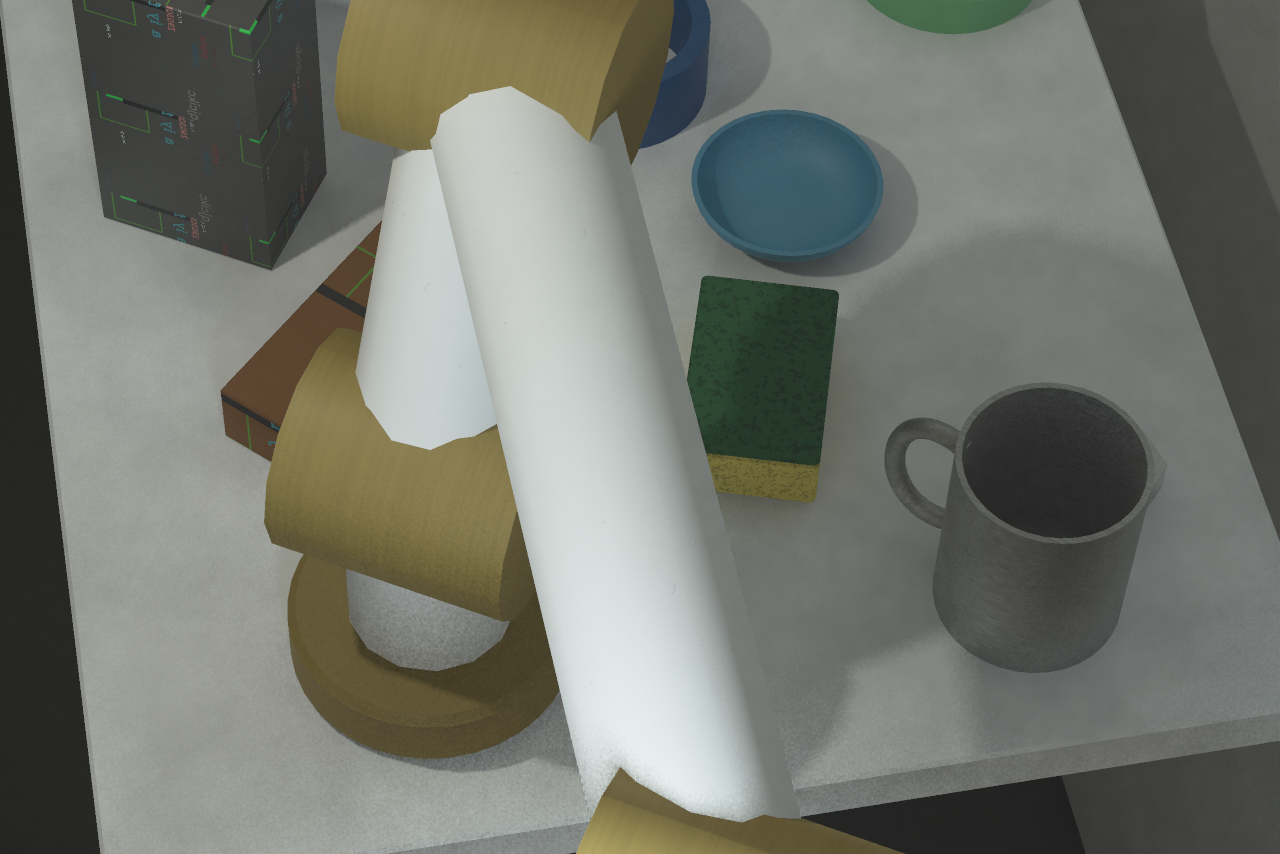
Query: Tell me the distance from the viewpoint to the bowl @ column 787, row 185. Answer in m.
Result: 1.78 metres
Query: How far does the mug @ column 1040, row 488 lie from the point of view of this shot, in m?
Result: 1.64 metres
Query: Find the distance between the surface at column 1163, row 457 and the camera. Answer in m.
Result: 1.69 metres
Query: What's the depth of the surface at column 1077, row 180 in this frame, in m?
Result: 1.79 metres
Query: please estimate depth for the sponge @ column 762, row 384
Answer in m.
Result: 1.66 metres
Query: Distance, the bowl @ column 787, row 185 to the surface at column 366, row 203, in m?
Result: 0.22 metres
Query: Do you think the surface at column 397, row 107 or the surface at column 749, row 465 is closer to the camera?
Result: the surface at column 397, row 107
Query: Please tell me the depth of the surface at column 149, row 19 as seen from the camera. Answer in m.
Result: 1.62 metres
